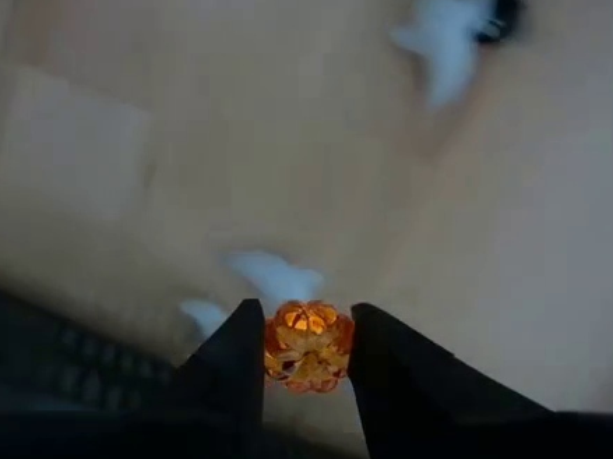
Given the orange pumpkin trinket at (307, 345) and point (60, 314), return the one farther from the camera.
Point (60, 314).

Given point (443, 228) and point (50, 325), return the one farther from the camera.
Point (443, 228).

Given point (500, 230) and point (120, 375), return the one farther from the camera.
Point (500, 230).

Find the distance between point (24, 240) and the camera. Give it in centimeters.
14 cm.

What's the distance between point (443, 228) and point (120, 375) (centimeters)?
12 cm.

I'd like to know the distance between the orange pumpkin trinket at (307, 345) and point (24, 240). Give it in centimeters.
11 cm.

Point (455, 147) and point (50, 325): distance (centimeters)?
15 cm.

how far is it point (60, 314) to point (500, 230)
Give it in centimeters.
16 cm.

